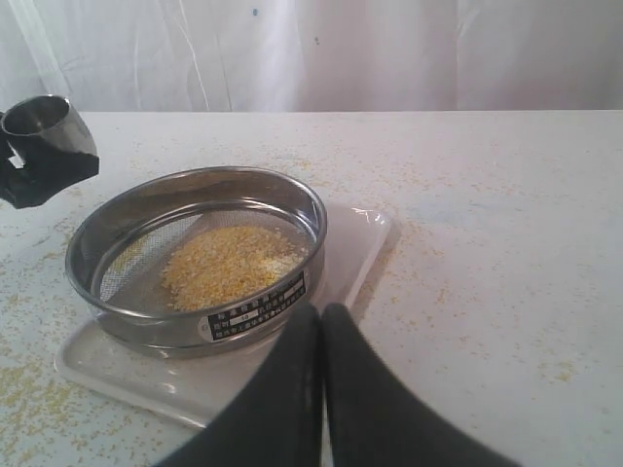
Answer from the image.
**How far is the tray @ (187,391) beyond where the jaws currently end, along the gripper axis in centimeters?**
approx. 15.9 centimeters

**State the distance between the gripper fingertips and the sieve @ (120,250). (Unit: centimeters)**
approx. 35.8 centimeters

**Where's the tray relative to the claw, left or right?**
left

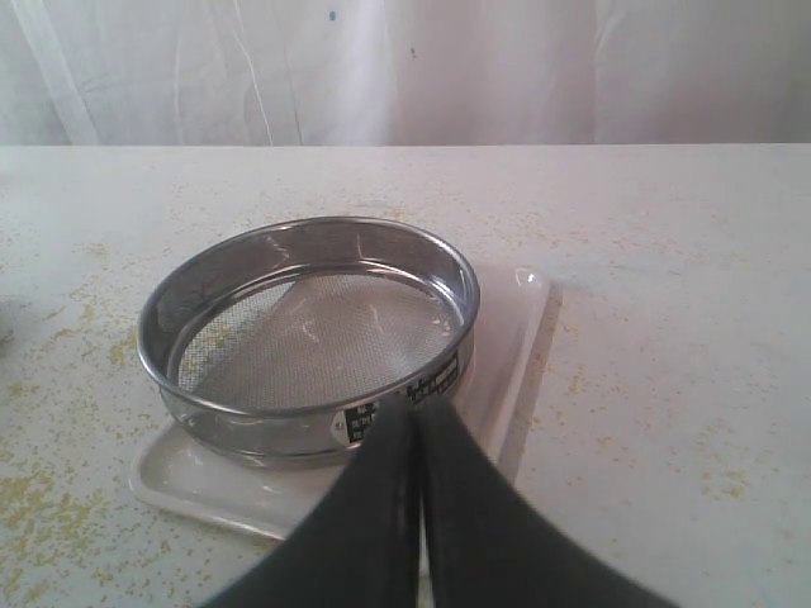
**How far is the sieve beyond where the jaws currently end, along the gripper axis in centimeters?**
approx. 30.1 centimeters

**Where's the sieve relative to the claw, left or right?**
left

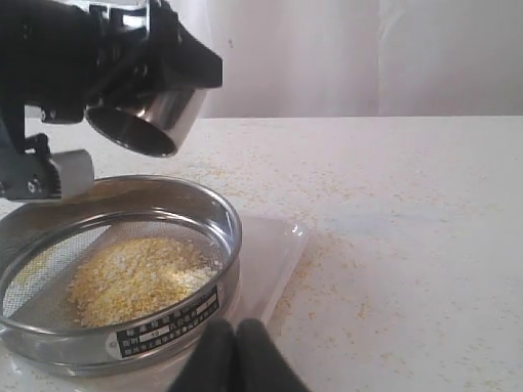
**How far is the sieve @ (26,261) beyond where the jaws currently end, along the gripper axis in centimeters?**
approx. 29.8 centimeters

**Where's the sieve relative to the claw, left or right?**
left

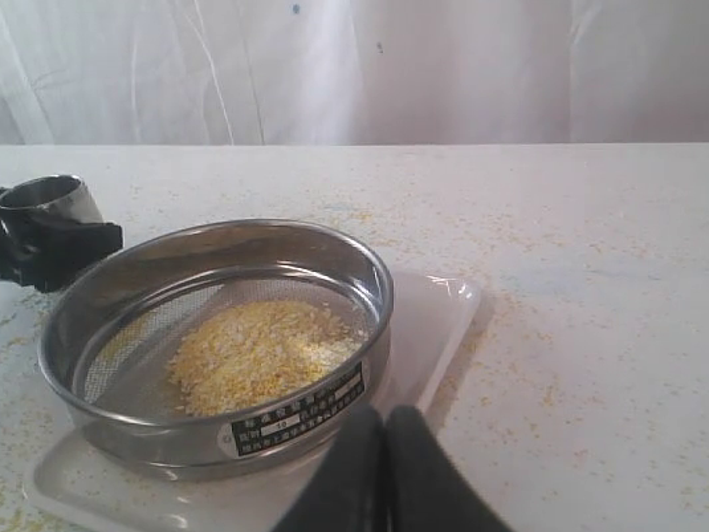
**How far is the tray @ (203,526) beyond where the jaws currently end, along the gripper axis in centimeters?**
approx. 15.9 centimeters

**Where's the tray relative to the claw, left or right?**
left

